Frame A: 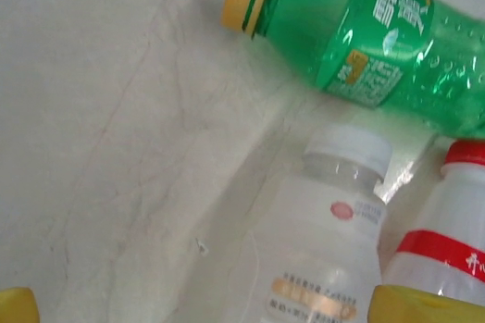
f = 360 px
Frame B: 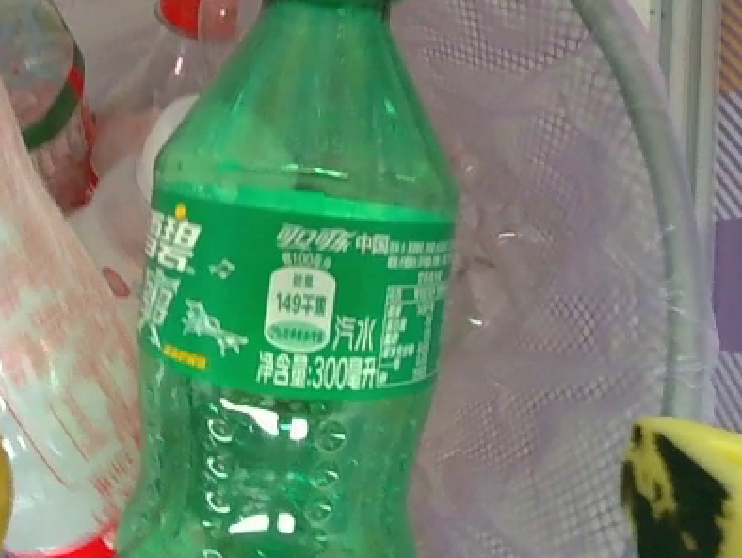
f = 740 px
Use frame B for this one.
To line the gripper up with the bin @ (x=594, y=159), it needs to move 6.7 cm right.
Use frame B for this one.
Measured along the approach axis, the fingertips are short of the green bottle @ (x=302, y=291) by 3.4 cm.
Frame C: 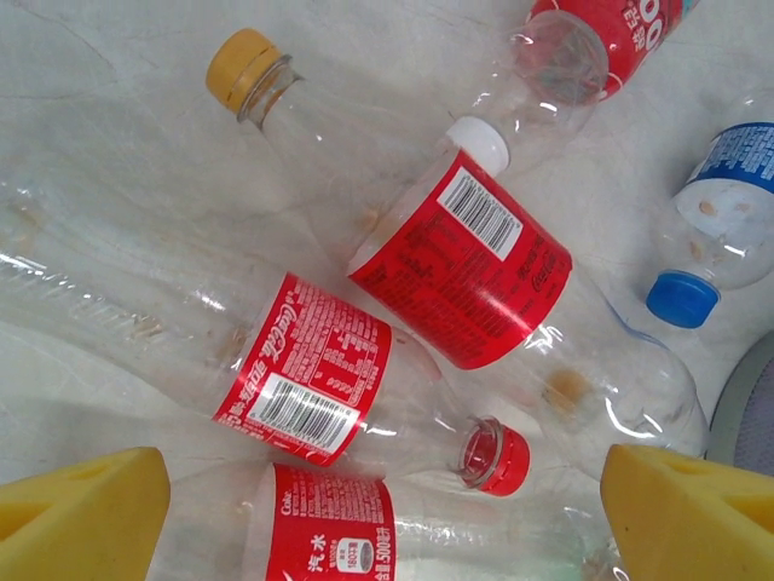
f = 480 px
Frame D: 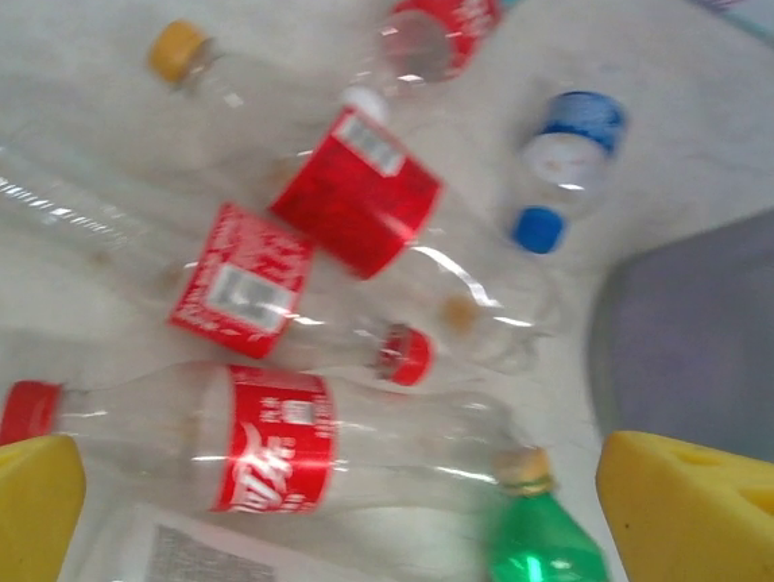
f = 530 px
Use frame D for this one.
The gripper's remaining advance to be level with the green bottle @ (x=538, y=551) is 11.0 cm.
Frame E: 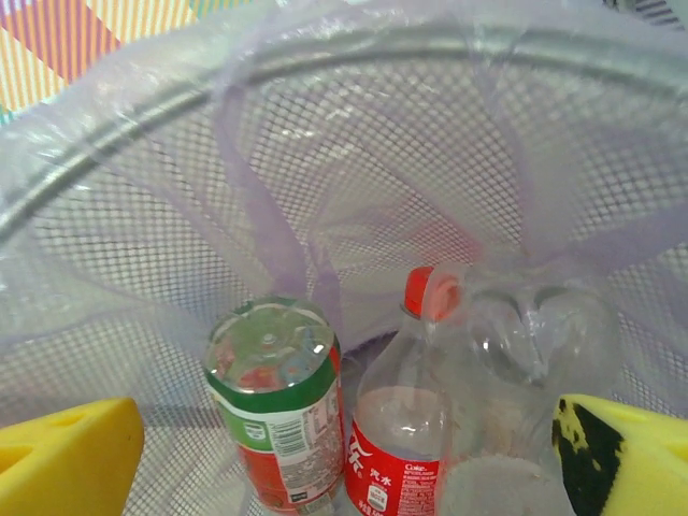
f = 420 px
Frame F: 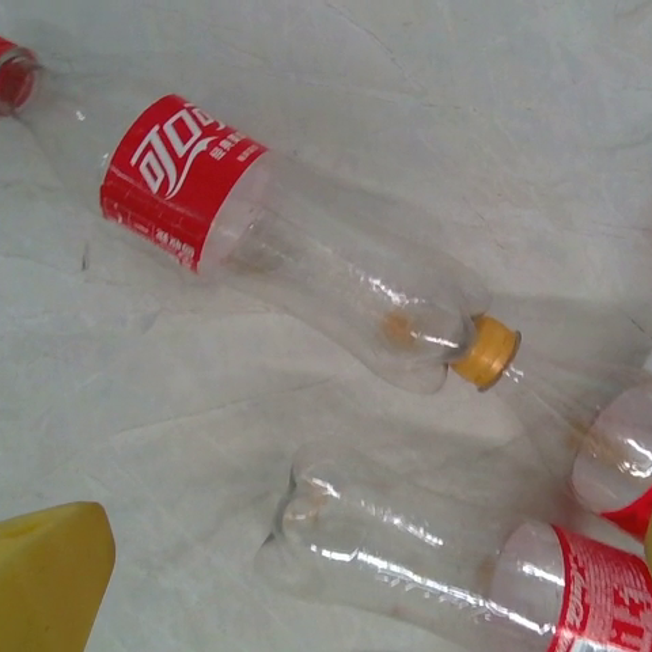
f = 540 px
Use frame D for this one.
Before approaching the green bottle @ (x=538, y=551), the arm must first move 10.5 cm right and 18.1 cm down.
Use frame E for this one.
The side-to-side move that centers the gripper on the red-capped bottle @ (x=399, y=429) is 2.7 cm right.
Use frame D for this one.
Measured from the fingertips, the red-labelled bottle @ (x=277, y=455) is 12.7 cm away.
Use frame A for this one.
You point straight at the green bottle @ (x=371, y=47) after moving 7.8 cm right and 5.0 cm up.
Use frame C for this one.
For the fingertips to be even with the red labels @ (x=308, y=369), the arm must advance 6.2 cm.
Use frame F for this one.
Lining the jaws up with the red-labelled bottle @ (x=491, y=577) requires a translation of 4.8 cm right and 11.7 cm down.
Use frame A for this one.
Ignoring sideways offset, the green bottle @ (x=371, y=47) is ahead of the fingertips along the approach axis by 10.4 cm.
